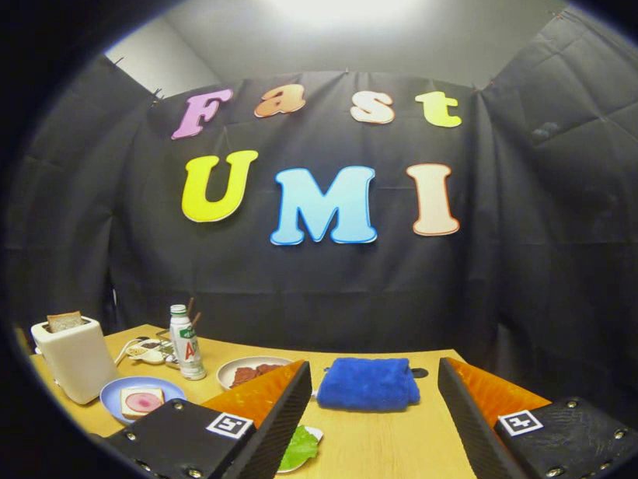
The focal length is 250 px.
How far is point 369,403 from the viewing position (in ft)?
0.98

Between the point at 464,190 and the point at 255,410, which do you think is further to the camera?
the point at 464,190

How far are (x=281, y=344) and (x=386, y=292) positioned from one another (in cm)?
34.4

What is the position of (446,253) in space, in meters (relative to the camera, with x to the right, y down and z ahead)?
(0.329, 0.040, 0.590)

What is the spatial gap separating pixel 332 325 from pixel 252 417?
594mm

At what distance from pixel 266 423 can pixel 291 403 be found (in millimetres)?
27

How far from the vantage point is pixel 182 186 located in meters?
0.77

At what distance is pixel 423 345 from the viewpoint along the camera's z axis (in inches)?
22.94

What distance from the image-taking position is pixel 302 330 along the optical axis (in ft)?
2.11

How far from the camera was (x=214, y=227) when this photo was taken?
72.0 centimetres

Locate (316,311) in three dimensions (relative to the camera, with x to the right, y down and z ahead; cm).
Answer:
(-1.2, 21.6, 64.0)

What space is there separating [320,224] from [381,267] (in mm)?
204

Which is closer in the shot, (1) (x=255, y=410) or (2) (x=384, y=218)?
(1) (x=255, y=410)

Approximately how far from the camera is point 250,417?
67 millimetres

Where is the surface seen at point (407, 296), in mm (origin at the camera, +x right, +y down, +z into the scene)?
(226, 170, 603)

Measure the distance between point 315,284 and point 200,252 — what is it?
387 mm

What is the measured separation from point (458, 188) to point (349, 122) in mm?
376

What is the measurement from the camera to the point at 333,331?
627 millimetres

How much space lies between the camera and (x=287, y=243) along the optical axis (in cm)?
67.0

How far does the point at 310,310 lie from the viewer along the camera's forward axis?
64.2 centimetres

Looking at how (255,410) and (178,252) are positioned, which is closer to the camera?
(255,410)
